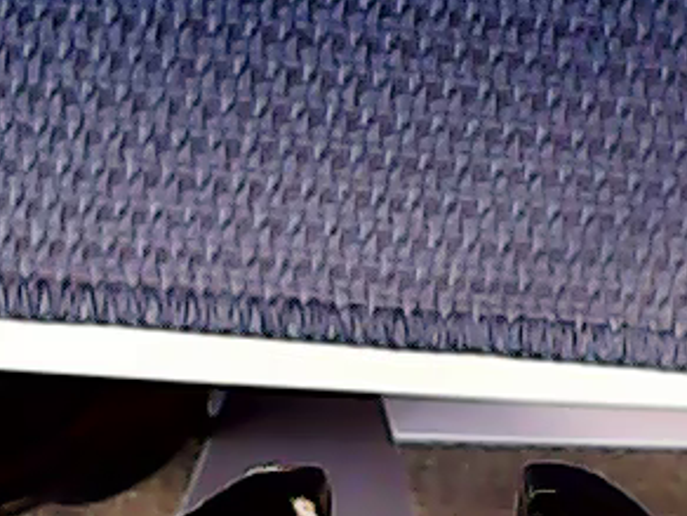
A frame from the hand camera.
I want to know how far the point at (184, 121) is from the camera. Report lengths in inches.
roughly 10.4in
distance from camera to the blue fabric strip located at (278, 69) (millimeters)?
roughly 262mm
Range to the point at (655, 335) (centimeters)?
roughly 26.6cm
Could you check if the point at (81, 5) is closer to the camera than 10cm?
no
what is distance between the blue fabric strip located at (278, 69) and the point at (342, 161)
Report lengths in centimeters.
roughly 1.9cm
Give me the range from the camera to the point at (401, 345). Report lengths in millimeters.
roughly 268mm
